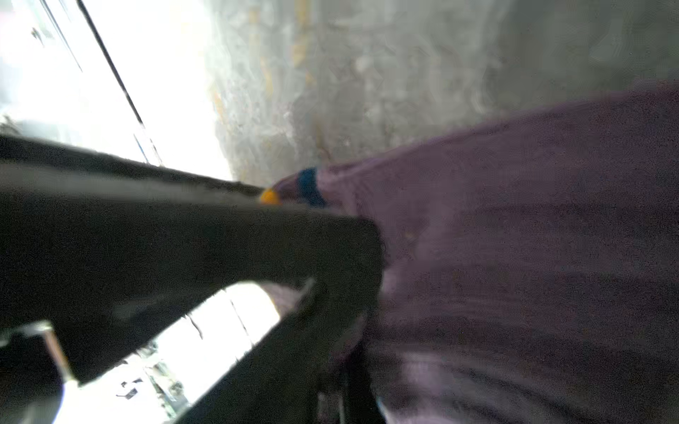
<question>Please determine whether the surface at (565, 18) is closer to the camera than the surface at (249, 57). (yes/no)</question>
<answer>yes</answer>
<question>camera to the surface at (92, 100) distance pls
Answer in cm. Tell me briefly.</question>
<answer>The camera is 15.9 centimeters from the surface at (92, 100).</answer>
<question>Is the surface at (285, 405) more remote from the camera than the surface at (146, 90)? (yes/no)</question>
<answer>no</answer>
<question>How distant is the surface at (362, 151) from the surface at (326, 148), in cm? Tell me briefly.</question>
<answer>~1.2 centimeters</answer>
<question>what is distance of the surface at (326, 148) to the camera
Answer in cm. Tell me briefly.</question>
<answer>7.0 centimeters.</answer>
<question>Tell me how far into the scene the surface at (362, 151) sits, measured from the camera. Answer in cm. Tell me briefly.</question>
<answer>Estimated at 6.3 centimeters.</answer>
